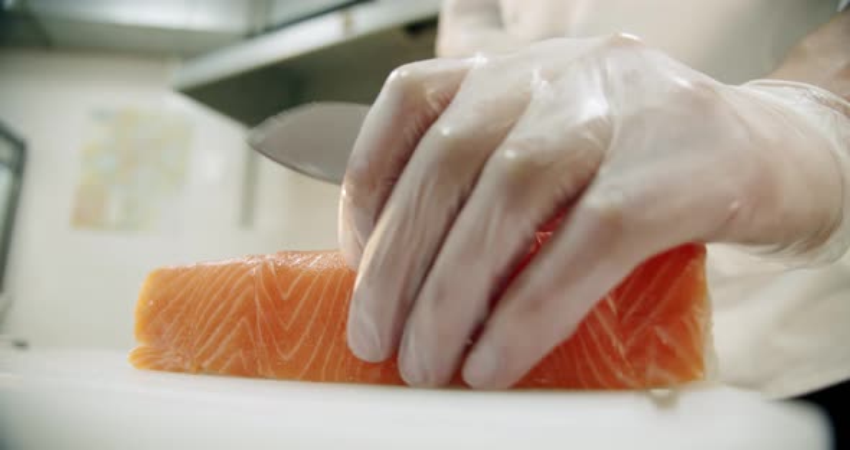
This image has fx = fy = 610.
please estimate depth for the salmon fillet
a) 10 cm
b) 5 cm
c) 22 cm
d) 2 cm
c
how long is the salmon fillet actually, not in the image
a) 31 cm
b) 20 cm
b
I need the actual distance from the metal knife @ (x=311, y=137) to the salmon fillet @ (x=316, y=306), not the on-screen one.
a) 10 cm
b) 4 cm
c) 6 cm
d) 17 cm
c
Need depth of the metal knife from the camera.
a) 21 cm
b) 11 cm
a
